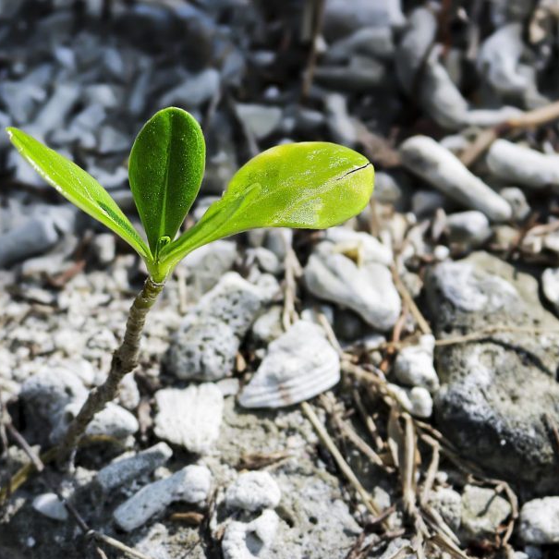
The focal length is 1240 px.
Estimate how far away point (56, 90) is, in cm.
37.5
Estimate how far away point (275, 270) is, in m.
0.335
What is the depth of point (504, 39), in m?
0.389
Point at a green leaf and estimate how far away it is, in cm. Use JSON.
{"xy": [284, 194], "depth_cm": 24.7}
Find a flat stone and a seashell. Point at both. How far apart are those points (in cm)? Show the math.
Flat stone: pixel (164, 497), depth ≈ 29.0 cm
Seashell: pixel (294, 369), depth ≈ 30.9 cm
Offset across the image ≈ 4.0 cm
Depth offset = 30.9 - 29.0 = 1.9 cm
Straight-line distance = sqrt(offset across the image^2 + depth offset^2) = sqrt(4.0^2 + 1.9^2) = 4.4 cm
